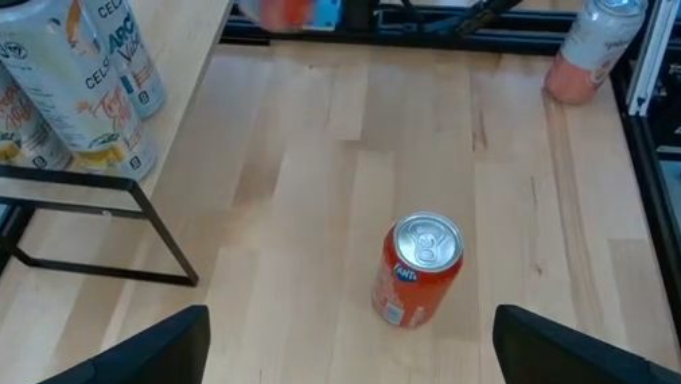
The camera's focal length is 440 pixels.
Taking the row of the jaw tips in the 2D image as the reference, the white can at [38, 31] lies above it.
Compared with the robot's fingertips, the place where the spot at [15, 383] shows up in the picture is lower.
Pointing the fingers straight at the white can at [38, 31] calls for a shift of 154 millimeters to the left and 85 millimeters up.
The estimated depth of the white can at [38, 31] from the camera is 230 millimeters.
